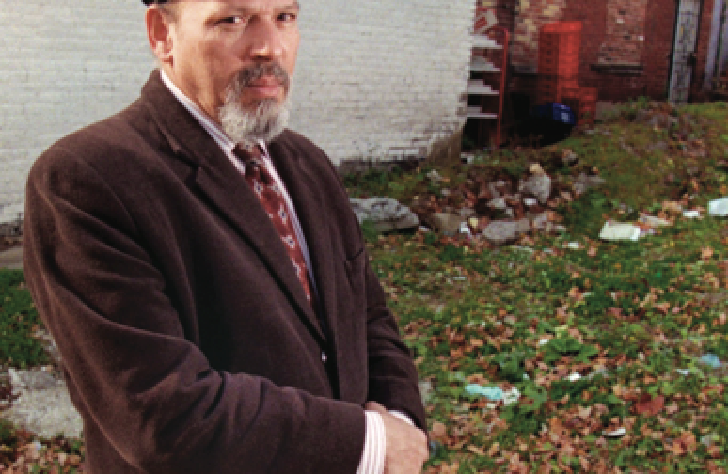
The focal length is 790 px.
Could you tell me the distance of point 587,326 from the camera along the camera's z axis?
627cm

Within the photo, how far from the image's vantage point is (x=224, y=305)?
1621 mm

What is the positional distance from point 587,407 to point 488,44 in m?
7.47

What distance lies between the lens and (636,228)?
8496 millimetres

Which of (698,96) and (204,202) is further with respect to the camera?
(698,96)

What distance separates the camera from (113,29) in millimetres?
7705

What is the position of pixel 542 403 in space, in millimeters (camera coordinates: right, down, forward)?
(1156, 1071, 5237)

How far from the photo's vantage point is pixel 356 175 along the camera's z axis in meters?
9.95

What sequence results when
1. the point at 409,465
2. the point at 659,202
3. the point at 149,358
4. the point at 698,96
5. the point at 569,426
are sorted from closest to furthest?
the point at 149,358 < the point at 409,465 < the point at 569,426 < the point at 659,202 < the point at 698,96

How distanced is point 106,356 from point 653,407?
4.38 meters

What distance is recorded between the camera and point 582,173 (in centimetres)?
1000

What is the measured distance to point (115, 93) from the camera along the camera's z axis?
7.88 metres

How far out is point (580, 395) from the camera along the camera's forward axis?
5290 mm

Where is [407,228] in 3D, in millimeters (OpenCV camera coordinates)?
(470, -98, 8665)

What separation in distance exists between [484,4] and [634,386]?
27.8 feet

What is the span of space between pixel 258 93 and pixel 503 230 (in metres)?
7.07

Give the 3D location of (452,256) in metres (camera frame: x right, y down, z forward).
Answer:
(0.88, 0.19, 7.92)

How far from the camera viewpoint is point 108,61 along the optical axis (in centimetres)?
775

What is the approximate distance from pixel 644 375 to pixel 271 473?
447 centimetres

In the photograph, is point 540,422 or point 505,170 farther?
point 505,170

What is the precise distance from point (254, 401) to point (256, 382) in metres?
0.05

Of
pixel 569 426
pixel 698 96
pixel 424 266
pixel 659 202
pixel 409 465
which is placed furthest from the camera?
pixel 698 96

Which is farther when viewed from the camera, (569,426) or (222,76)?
(569,426)
